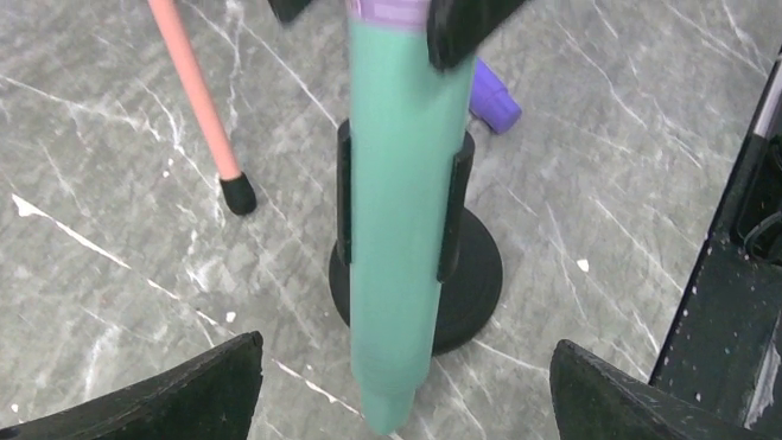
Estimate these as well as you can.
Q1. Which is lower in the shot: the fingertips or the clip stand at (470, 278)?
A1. the fingertips

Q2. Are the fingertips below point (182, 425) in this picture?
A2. no

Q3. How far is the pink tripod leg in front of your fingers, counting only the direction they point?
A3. about 0.180 metres

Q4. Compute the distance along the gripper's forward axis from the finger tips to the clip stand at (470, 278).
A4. about 0.140 metres

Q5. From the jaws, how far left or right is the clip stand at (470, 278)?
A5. right by 0.034 metres

